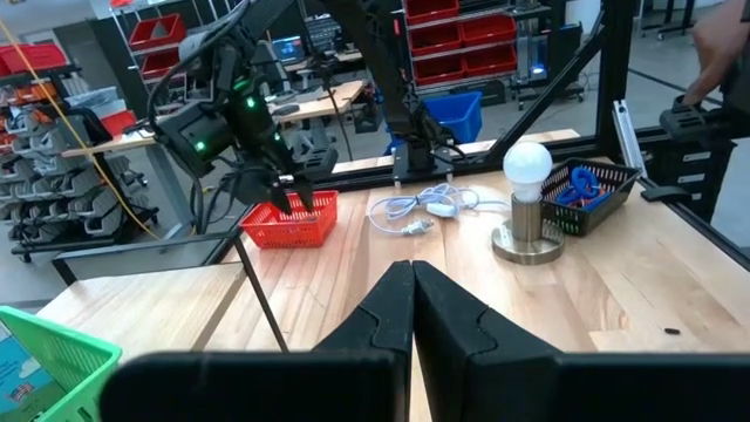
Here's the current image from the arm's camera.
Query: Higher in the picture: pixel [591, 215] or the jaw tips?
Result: pixel [591, 215]
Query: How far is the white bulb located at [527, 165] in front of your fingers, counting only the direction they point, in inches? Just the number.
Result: 14.5
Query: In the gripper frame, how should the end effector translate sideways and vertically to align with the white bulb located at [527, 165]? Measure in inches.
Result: right: 6.9 and down: 1.9
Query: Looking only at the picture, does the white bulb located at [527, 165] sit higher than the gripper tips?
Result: yes
